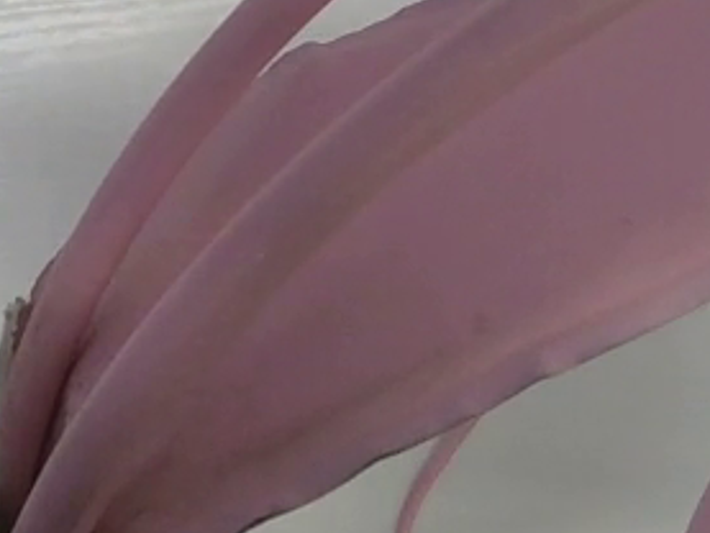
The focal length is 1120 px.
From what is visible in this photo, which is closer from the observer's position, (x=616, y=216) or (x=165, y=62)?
(x=616, y=216)

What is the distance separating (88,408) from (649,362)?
1.055 ft

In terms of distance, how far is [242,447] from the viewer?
8.9cm

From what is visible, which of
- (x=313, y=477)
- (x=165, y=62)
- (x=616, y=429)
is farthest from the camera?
(x=616, y=429)

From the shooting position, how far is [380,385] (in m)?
0.089

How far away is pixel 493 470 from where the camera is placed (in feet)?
1.257

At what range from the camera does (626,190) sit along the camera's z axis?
0.091 m

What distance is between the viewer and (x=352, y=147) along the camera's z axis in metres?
0.092

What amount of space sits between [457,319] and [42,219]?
26.5 cm

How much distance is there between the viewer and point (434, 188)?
9.3cm

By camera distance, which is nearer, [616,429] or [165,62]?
[165,62]

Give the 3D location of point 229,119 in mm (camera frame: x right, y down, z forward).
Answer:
(-12, -14, 104)

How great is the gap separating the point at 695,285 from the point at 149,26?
266 mm

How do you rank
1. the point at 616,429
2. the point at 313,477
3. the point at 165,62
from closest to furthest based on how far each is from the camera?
the point at 313,477
the point at 165,62
the point at 616,429

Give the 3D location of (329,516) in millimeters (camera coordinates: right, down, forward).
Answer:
(-10, 82, 373)

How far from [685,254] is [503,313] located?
1.3 centimetres

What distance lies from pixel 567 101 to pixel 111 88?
255 mm

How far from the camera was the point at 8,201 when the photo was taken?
0.329 m

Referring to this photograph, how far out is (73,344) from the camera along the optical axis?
0.322ft

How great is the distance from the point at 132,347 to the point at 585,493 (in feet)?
1.065

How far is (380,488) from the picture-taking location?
0.375m

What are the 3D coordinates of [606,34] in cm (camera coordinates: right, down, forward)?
(1.9, -1.8, 9.6)
